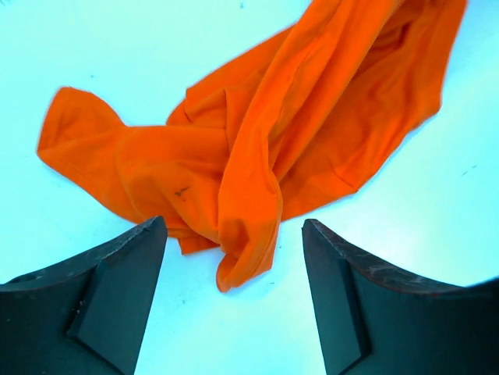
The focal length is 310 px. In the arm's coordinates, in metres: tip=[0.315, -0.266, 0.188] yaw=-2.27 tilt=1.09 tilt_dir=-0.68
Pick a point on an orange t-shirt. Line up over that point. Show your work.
Orange t-shirt: pixel (288, 128)
Spot straight below the gripper: (243, 237)
Error right in the picture ~ 0.040 m
Error up in the picture ~ 0.097 m
Picture right, in the arm's axes = (cos(yaw), sin(yaw)) = (cos(-2.27), sin(-2.27)) = (-0.644, -0.765)
Picture up, in the arm's axes = (-sin(yaw), cos(yaw)) = (0.765, -0.644)
Move = error right * picture right + error up * picture up = 0.040 * (-0.644, -0.765) + 0.097 * (0.765, -0.644) = (0.048, -0.093) m
Goal = tip + move = (0.315, -0.266) + (0.048, -0.093) = (0.363, -0.359) m
Length of the move = sqrt(0.048**2 + (-0.093)**2) = 0.105 m
Already lined up (within 0.02 m)? 0.105 >= 0.02, so no
